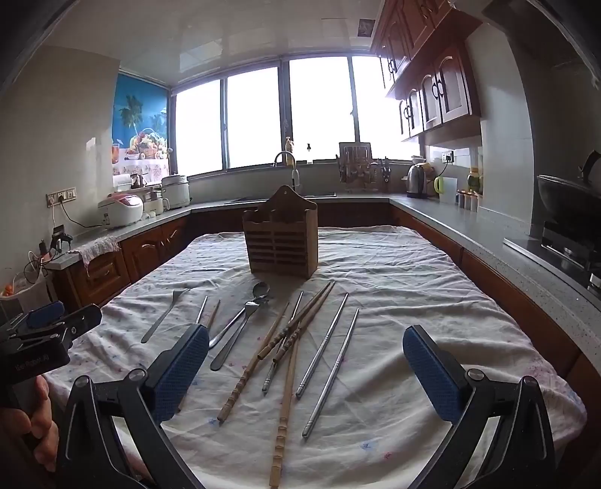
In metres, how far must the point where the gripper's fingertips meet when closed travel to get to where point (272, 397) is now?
0.136

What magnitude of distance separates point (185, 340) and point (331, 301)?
318mm

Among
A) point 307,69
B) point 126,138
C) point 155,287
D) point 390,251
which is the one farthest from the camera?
point 307,69

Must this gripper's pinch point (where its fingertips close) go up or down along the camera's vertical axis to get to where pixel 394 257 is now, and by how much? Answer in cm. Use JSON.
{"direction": "up", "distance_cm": 3.9}

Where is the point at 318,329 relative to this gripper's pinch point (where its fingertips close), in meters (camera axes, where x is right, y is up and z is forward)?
(0.017, -0.063, 0.186)

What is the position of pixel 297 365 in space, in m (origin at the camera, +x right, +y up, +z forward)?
(-0.009, -0.125, 0.251)

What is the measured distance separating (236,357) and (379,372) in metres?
0.173

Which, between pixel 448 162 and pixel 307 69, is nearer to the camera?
pixel 448 162

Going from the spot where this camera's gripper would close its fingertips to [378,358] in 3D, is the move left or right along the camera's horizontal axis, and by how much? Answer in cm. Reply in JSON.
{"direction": "right", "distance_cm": 8.5}

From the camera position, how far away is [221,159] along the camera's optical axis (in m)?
2.175

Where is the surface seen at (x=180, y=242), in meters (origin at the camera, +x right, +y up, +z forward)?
(-0.894, 0.113, 1.492)

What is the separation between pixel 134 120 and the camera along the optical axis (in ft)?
4.792

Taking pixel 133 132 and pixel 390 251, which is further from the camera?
pixel 133 132

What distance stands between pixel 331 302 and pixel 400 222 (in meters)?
0.967

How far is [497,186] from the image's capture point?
670 mm

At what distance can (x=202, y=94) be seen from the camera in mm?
1923

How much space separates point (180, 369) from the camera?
0.239 ft

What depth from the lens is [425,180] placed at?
4.401 ft

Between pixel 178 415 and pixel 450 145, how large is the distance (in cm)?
200.0

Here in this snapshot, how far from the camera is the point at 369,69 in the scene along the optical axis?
168.4 cm

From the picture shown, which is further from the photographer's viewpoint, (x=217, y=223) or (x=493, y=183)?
(x=217, y=223)

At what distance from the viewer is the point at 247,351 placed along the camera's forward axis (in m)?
0.276

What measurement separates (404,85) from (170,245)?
206.2 cm

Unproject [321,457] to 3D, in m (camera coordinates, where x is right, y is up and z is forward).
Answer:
(0.013, -0.163, 0.137)

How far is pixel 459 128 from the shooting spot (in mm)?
957

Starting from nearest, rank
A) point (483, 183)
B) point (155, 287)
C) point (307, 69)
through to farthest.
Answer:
1. point (155, 287)
2. point (483, 183)
3. point (307, 69)

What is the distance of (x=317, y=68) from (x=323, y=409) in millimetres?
2589
